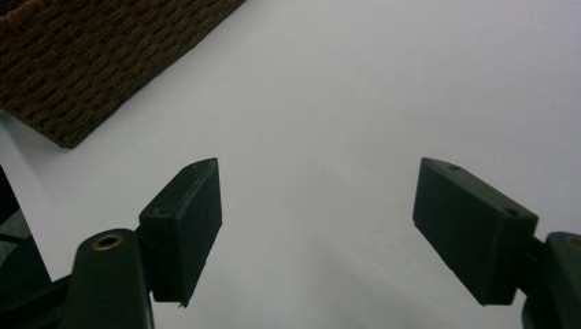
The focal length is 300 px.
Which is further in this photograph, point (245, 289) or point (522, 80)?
point (522, 80)

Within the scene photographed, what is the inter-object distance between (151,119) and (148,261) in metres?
0.278

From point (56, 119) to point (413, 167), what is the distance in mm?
343

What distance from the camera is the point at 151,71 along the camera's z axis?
348 millimetres

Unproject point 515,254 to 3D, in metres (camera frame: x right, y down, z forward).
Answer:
(0.052, 0.021, 0.069)

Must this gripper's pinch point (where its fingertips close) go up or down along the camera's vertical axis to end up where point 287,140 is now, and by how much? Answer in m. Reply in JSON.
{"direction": "up", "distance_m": 0.026}

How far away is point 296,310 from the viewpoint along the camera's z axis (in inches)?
6.83

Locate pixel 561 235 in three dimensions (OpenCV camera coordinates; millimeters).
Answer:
(61, 16, 67)

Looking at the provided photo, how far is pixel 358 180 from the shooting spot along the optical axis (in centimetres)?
20.6

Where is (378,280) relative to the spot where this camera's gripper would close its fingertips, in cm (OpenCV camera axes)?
(4.2, 6.0, 5.7)

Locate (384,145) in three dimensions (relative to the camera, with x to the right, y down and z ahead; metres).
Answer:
(0.068, -0.013, 0.215)

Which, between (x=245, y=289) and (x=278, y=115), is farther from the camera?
(x=278, y=115)

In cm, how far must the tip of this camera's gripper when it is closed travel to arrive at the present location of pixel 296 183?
10.7

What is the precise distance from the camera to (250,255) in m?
0.200

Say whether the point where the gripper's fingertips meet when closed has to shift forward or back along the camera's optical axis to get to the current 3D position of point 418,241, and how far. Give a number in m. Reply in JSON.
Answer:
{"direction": "forward", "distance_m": 0.062}

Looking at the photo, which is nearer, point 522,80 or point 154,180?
point 522,80

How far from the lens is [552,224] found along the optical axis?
0.521ft

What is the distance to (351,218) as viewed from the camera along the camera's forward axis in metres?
0.193

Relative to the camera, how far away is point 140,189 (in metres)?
0.263

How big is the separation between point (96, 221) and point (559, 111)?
0.359 metres

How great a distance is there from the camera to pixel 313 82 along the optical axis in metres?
0.271

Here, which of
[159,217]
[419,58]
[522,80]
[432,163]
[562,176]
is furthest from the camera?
[419,58]

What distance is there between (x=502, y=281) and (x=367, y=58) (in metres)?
0.234

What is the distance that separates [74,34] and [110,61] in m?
0.037

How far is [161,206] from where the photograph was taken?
7.1 centimetres

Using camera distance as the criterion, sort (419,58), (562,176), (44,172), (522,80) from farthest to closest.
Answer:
1. (44,172)
2. (419,58)
3. (522,80)
4. (562,176)

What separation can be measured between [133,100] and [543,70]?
38.5 cm
